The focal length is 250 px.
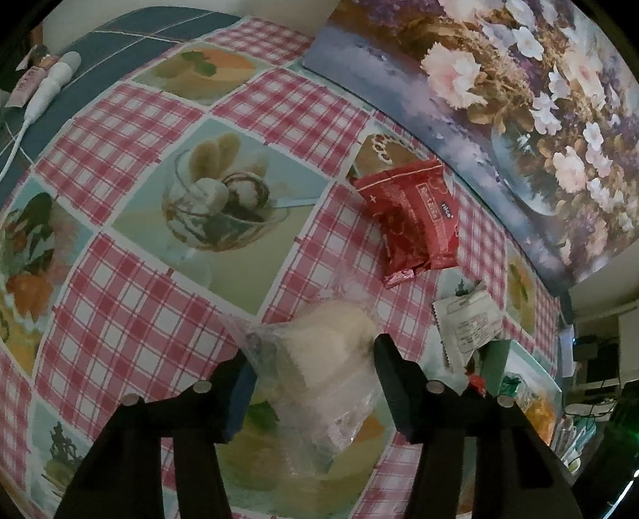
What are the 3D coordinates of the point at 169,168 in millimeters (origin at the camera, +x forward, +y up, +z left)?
(145, 66, 104)

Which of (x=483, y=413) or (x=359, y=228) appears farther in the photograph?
(x=359, y=228)

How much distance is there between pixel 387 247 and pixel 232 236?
111mm

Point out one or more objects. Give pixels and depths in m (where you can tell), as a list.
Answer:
- white snack pack [469, 325]: 0.183 m
- red snack pack [411, 215]: 0.156 m
- cable [51, 84]
- white cake [329, 342]: 0.111 m

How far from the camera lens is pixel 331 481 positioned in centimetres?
12.0

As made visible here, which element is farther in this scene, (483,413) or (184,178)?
(184,178)

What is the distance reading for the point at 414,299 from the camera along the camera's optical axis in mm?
188

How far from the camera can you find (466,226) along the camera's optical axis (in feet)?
0.819

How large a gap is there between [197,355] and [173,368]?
0.016m

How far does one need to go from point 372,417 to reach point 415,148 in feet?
0.902

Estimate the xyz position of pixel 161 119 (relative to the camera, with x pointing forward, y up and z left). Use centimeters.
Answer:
(15.2, 11.7, 12.8)

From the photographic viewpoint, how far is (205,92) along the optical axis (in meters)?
0.176

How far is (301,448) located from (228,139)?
22.2 centimetres

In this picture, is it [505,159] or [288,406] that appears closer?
[288,406]

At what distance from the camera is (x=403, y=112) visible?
9.77 inches

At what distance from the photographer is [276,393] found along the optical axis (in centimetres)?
11.3

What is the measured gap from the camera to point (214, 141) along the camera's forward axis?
164 millimetres

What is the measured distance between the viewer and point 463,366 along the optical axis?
178mm
